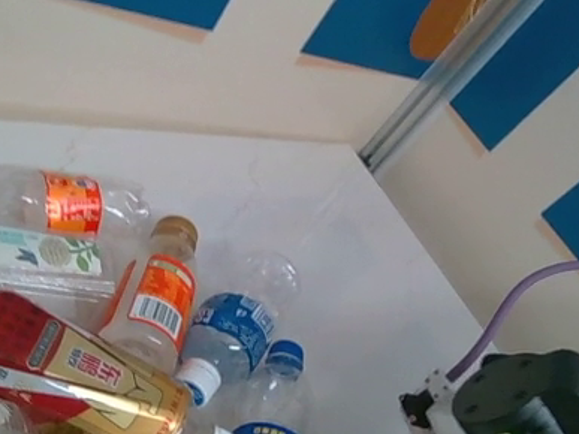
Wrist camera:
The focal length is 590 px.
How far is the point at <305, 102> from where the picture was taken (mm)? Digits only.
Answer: 763
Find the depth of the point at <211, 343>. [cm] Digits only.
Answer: 43.0
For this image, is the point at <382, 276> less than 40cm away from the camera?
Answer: no
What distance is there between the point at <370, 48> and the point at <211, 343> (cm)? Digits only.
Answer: 45.8
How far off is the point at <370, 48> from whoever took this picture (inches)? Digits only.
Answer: 29.2
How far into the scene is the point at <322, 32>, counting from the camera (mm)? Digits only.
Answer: 676
